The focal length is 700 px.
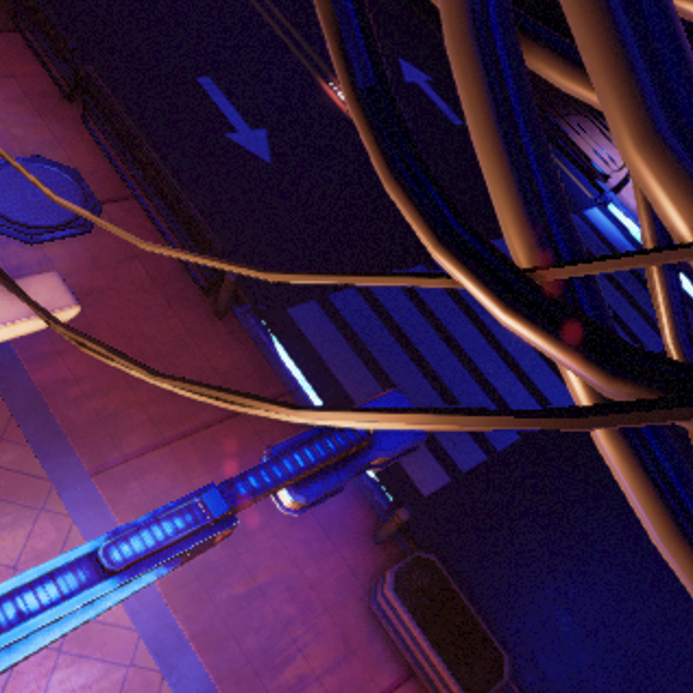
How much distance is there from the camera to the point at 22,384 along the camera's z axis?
10761mm

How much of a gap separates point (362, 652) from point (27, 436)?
5839 millimetres

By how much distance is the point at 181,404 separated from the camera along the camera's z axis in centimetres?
1151

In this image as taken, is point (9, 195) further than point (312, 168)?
No

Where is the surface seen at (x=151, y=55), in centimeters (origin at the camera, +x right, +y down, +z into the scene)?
(-449, -666, 1720)

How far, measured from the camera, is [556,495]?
13.3m

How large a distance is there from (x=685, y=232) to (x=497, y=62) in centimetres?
80

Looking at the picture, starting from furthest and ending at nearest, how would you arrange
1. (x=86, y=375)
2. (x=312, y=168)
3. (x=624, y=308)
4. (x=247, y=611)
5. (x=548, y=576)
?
(x=624, y=308), (x=312, y=168), (x=548, y=576), (x=86, y=375), (x=247, y=611)

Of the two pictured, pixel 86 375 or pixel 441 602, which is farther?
pixel 86 375

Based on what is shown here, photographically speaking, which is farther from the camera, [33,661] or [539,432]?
[539,432]

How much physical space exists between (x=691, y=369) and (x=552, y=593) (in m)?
11.9

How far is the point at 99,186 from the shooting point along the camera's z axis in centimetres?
1383

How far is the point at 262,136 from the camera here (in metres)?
16.9

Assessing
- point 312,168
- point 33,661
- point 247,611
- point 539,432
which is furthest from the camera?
point 312,168

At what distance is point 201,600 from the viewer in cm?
966

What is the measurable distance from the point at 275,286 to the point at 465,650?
7760 millimetres

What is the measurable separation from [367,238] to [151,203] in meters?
4.70

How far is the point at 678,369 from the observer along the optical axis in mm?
1351

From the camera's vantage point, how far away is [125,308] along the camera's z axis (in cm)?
1230

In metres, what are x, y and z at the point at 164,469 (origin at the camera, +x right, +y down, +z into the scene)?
(-2.77, 1.94, 10.70)

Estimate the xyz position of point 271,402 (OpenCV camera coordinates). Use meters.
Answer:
(-0.20, 0.16, 1.88)

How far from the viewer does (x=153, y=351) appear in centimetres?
1195

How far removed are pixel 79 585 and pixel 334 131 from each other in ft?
55.9
